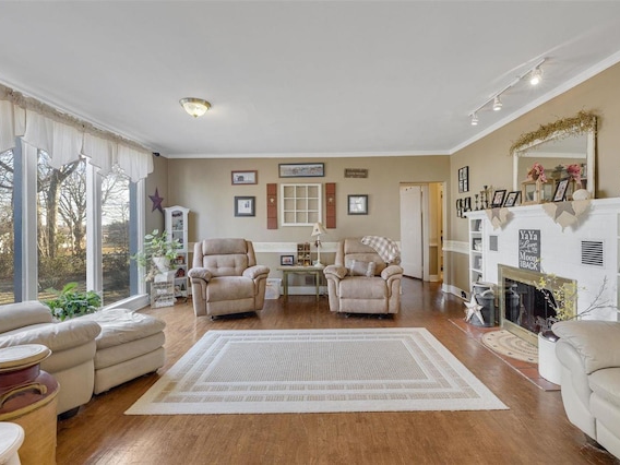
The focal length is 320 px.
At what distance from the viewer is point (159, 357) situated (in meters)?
2.63

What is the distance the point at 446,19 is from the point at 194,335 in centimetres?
363

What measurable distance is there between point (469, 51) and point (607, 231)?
5.69 feet

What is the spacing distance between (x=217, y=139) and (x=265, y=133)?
0.77m

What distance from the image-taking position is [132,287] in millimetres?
4698

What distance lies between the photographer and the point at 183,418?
2.05 meters

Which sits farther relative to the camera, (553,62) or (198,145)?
(198,145)

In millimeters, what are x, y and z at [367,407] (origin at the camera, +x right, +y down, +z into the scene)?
(383, 1162, 2086)

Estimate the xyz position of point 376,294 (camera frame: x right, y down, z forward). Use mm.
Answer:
(839, 779, 3970)

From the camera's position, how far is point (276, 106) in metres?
3.38

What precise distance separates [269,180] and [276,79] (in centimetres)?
286

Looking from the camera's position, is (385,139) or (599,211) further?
(385,139)

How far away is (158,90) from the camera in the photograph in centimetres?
299

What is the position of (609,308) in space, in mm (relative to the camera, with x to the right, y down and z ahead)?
(2280, 577, 2337)

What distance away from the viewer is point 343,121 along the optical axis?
12.7ft

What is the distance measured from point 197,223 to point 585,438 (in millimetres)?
5433

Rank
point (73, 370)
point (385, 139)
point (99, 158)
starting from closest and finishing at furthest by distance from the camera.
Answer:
point (73, 370), point (99, 158), point (385, 139)

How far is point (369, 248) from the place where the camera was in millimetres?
4722

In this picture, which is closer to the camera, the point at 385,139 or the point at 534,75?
the point at 534,75

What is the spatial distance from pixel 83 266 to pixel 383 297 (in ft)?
11.9

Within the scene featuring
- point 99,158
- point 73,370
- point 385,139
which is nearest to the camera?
point 73,370

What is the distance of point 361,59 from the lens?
2434 mm

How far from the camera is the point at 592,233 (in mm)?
2503
